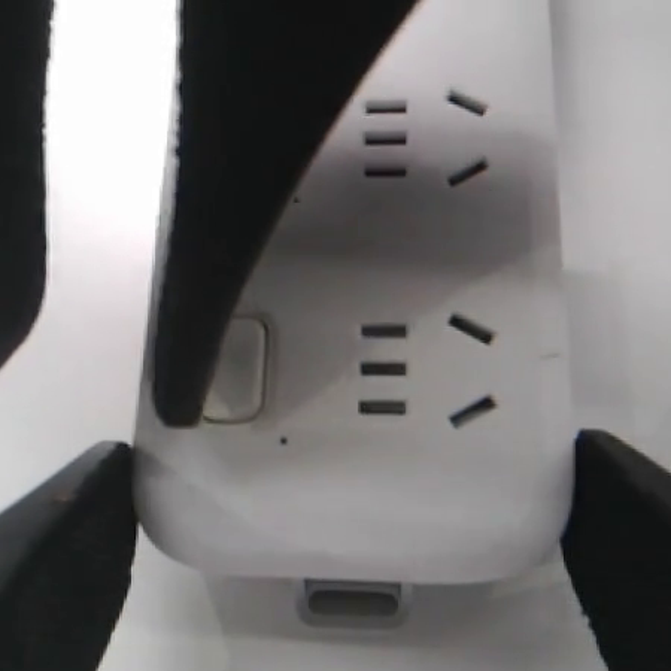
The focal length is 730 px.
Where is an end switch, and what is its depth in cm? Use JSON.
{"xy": [245, 369], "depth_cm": 11.7}
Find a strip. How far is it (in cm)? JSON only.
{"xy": [361, 494], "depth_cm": 11.0}
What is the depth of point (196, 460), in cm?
11.3
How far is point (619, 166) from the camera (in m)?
0.16
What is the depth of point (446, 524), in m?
0.11
